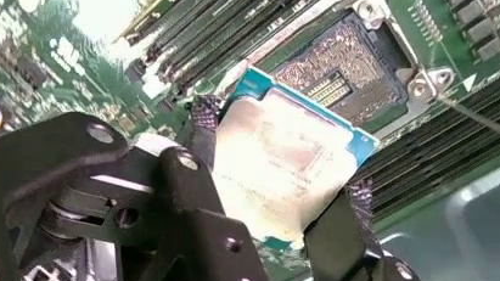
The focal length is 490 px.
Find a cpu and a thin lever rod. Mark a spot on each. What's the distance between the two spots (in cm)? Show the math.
Cpu: at (287, 166), depth: about 14.4 cm
Thin lever rod: at (493, 127), depth: about 23.7 cm
Gap across the image: about 11.6 cm
Depth gap = 23.7 - 14.4 = 9.3 cm
Total distance = sqrt(gap across the image^2 + depth gap^2) = sqrt(11.6^2 + 9.3^2) = 14.9 cm
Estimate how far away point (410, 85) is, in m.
0.226
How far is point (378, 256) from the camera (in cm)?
12.7
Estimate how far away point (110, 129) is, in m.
0.107
